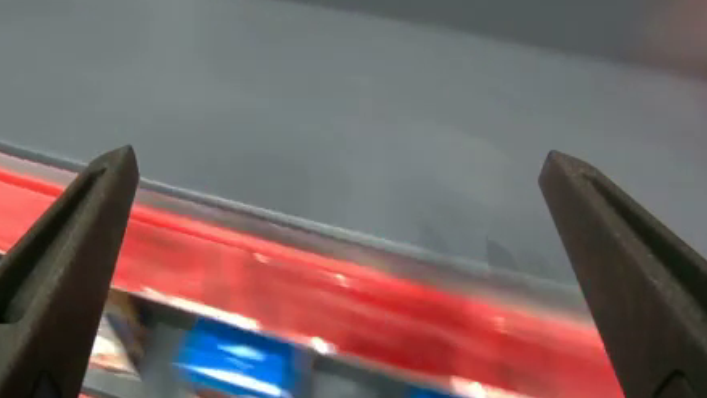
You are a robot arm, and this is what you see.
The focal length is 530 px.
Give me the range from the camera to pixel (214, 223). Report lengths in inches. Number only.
8

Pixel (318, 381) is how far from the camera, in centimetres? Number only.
54

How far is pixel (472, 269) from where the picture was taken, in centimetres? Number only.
19

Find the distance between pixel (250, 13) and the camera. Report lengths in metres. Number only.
0.27

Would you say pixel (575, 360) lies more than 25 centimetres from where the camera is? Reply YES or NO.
NO

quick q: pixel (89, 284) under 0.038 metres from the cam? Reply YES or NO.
NO

